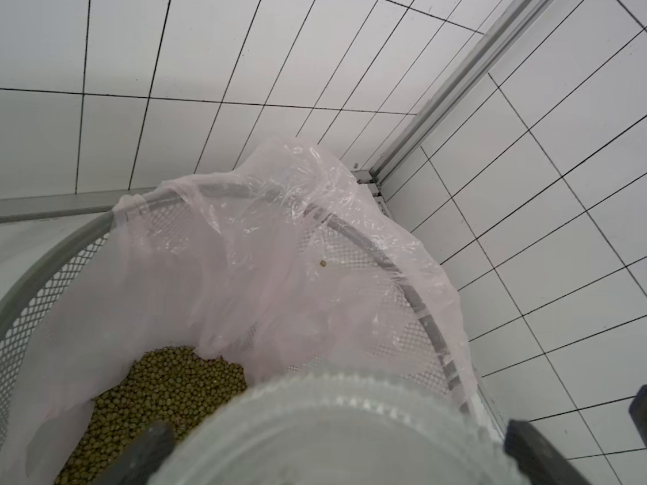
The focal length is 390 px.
camera range to the mung beans near (162,398):
33.6 centimetres
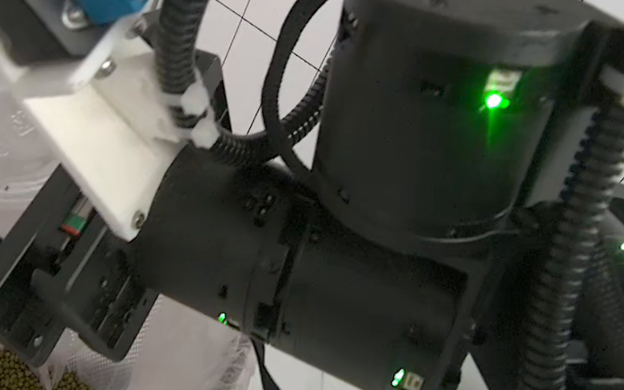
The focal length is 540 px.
camera range to the spot at (427,210):
14.2 centimetres
